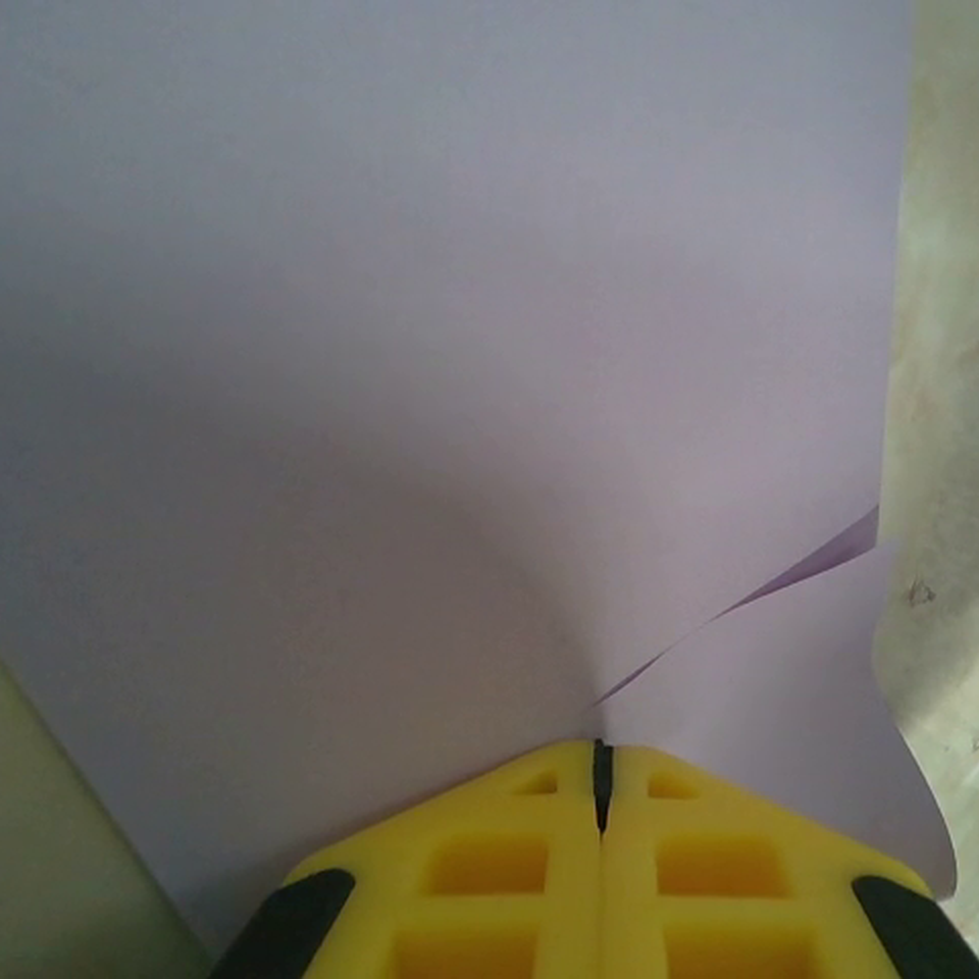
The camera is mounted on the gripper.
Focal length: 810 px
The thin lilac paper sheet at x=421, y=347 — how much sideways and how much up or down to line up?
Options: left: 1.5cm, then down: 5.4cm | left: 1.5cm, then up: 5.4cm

left: 1.5cm, then up: 5.4cm

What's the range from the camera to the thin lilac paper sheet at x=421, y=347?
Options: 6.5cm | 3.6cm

6.5cm

